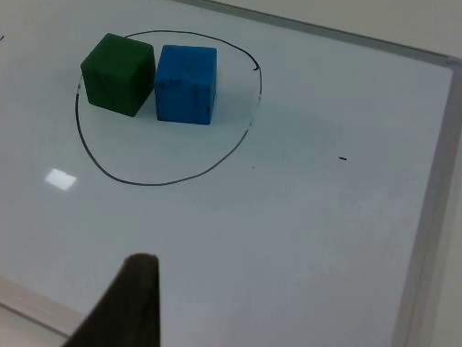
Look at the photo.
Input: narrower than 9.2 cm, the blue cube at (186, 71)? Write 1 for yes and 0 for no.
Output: 1
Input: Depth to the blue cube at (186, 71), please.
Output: 47.8 cm
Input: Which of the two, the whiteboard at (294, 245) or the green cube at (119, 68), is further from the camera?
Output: the green cube
